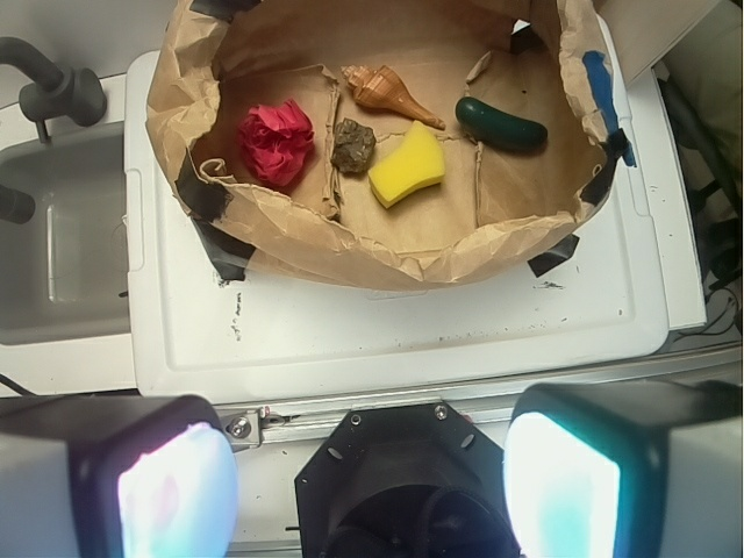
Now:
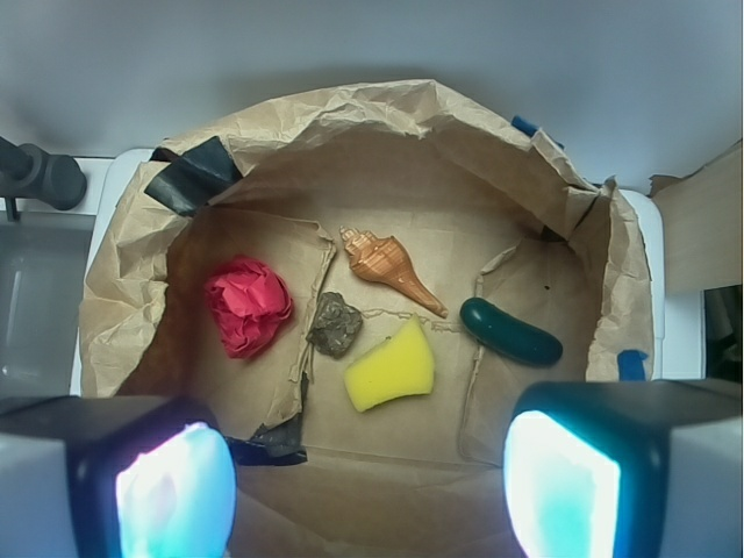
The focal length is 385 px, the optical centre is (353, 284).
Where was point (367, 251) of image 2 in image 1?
[368, 77]
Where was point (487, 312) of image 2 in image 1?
[478, 105]
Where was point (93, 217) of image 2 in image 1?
[121, 123]
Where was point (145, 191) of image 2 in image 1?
[190, 8]
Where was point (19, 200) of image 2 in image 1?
[48, 122]
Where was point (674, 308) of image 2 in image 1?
[636, 98]
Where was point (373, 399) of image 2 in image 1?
[398, 187]
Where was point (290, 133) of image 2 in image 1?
out of view
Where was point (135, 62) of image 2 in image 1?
out of view
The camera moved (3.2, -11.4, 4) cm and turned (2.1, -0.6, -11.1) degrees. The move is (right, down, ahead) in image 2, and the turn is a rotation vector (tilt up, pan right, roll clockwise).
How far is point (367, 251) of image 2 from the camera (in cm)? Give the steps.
In image 1: (368, 77)
Lens distortion: small
Corrected for the turn = (368, 77) rotated by (-2.1, 0.6, 11.1) degrees = (409, 102)
Shift in y = 102 - 251 = -149 px
Pixels from centre = 102 - 284 = -182 px
Depth = (focal length * move down - pixels from centre * move ahead) / shift = (385 * (-11.4) - (-182) * 4) / (-149) = (-4389 - (-728)) / (-149) = -3661 / (-149) = 24.6 cm
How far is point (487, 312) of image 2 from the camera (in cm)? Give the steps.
In image 1: (478, 105)
Lens distortion: small
Corrected for the turn = (478, 105) rotated by (-2.1, 0.6, 11.1) degrees = (511, 148)
Shift in y = 148 - 312 = -164 px
Pixels from centre = 148 - 284 = -136 px
Depth = (focal length * move down - pixels from centre * move ahead) / shift = (385 * (-11.4) - (-136) * 4) / (-164) = (-4389 - (-544)) / (-164) = -3845 / (-164) = 23.4 cm
